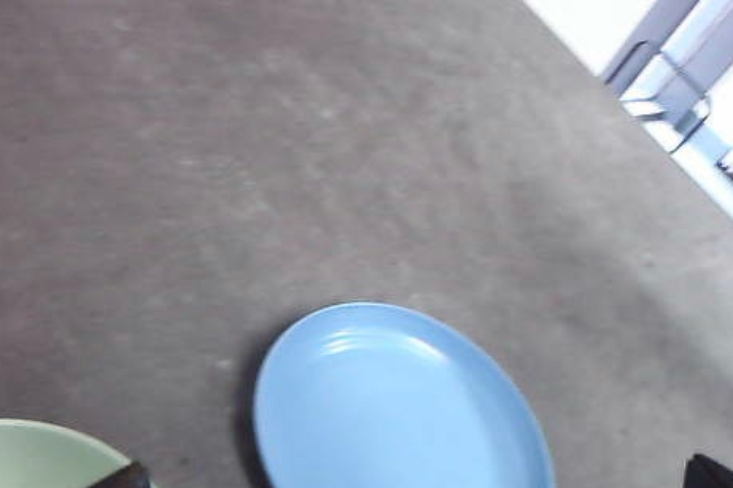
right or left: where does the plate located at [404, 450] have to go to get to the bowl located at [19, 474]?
left

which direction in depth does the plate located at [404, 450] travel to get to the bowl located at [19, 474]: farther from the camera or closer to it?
closer

